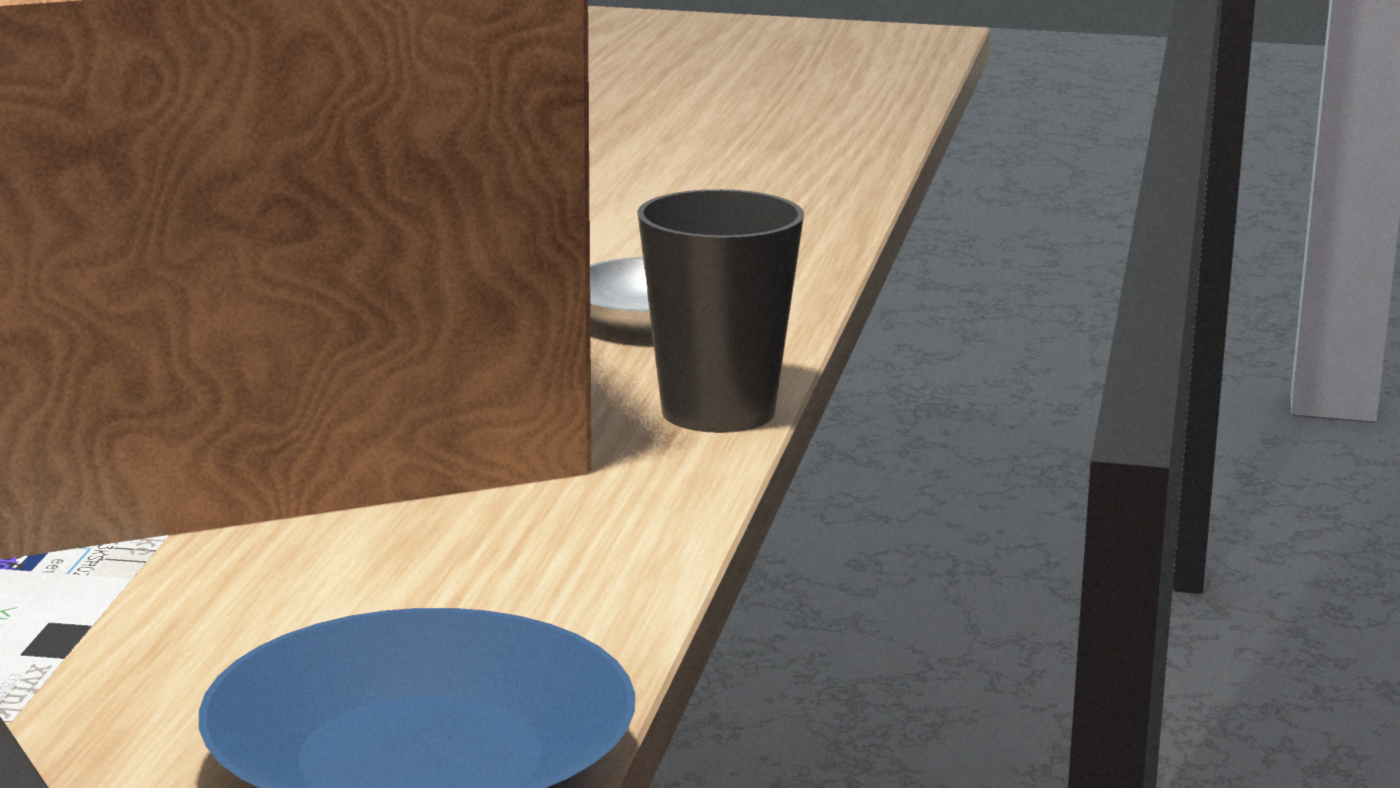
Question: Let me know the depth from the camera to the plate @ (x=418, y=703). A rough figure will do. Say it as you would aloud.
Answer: ninety-five centimetres

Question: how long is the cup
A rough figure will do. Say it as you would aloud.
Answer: twelve centimetres

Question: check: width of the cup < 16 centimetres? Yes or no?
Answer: yes

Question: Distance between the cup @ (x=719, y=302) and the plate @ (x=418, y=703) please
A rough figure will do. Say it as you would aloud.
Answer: thirty-one centimetres

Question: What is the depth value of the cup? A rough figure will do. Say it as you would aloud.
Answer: one hundred nineteen centimetres

